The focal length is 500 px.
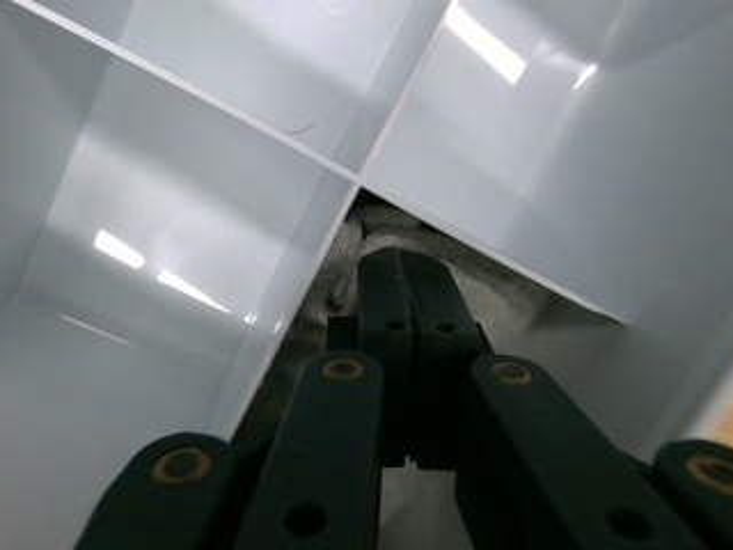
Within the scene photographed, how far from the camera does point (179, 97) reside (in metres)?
0.13

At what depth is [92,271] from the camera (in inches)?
5.28

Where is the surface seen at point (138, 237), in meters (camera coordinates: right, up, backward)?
(-0.062, 0.010, -0.134)

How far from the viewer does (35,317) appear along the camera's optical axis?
131 mm

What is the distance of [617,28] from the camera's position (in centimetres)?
13.8

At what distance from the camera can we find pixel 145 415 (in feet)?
0.40

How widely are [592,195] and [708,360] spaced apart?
0.188ft

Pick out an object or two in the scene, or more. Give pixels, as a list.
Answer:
- grey-white scrap (390,244)

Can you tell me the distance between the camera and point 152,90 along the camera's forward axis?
0.411 feet

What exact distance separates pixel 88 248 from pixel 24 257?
0.59 inches

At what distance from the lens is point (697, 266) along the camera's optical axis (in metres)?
0.09

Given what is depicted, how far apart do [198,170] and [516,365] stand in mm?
99

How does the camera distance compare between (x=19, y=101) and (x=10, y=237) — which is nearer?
(x=19, y=101)

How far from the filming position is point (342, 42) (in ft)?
0.42

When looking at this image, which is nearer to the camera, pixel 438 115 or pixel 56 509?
pixel 56 509

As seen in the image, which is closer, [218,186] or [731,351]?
[731,351]

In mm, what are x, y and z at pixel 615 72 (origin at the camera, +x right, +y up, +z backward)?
(69, 56, -138)

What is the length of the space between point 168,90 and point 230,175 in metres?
0.03
